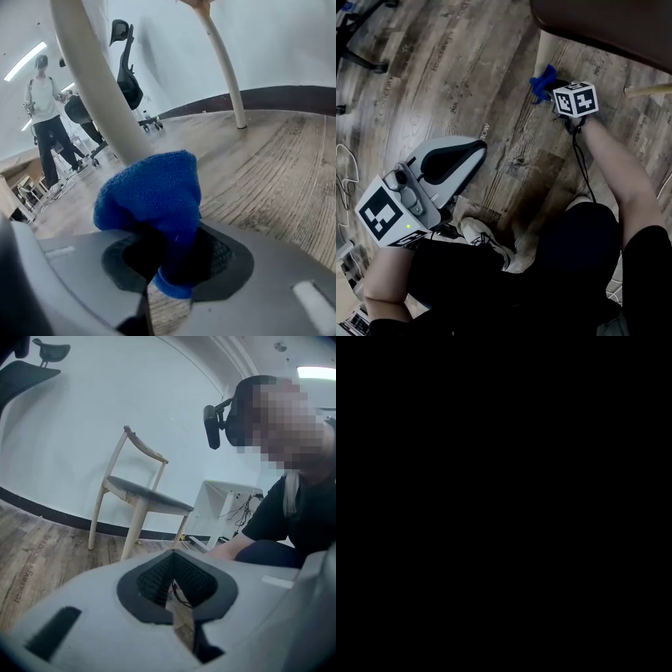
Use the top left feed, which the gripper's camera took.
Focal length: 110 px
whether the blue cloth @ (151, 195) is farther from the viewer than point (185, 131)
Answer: No.
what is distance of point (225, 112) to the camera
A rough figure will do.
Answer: Somewhere near 47 cm.
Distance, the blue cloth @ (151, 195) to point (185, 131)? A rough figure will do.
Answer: I'd say 46 cm.
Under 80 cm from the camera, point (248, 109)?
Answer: Yes.
